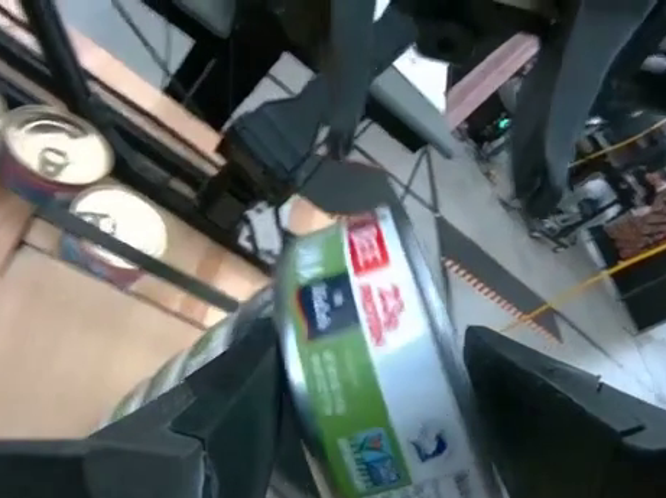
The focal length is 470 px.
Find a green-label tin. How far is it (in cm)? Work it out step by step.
Position in the image: (370, 354)
Edges: (295, 401), (457, 357)
Size in the image = sqrt((457 - 295)^2 + (401 - 357)^2) = 168 px
Actual size ≈ 3.2 cm
Depth = focal length * actual size / size in the image = 470 * 3.2 / 168 = 9.0 cm
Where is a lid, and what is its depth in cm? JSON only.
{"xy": [107, 207], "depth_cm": 40.0}
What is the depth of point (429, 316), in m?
0.09
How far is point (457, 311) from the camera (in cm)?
281.9
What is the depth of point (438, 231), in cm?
323.9
